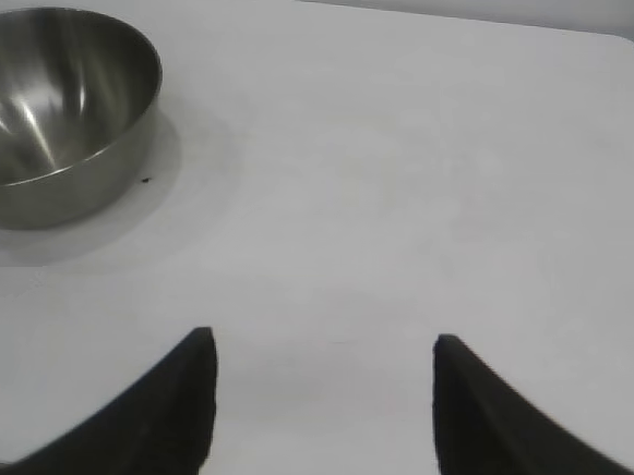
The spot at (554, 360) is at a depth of 36.1cm.
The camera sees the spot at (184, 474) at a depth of 9.9cm.
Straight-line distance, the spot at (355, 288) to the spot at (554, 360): 13.7cm.
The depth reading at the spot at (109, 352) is 35.9cm.
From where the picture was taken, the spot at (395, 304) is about 38.6cm away.
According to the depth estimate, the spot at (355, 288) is 39.5cm from the camera.
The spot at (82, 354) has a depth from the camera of 35.8cm.
